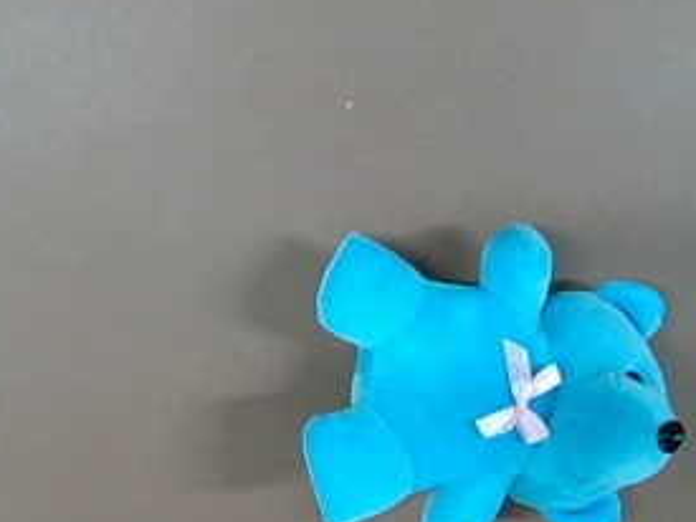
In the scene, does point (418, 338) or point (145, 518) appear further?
point (145, 518)

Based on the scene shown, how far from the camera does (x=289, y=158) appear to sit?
0.539 m

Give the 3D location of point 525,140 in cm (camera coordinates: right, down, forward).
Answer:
(9.4, -6.5, 54.9)

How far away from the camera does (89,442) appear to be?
1.809ft

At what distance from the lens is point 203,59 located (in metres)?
0.528

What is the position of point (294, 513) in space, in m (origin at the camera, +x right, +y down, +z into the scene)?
(-0.032, 0.147, 0.571)

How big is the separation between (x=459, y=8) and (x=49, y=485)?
1.154 ft

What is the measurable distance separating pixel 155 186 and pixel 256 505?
193mm

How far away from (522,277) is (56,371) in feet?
0.854

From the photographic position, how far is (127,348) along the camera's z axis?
0.546 metres

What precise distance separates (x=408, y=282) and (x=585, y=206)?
12.1 centimetres

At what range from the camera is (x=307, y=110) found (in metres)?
0.537

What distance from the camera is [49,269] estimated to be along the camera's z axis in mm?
536

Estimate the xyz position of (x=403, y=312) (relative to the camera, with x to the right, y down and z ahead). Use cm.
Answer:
(2.7, 2.6, 49.8)

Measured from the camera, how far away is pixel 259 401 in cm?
55.8

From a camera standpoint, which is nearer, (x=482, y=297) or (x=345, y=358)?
(x=482, y=297)

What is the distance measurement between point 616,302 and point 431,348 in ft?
0.372

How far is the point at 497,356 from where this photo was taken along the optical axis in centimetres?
49.8

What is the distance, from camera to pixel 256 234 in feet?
1.782

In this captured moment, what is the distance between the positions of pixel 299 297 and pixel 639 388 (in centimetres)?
18.1

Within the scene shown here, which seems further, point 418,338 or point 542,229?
point 542,229
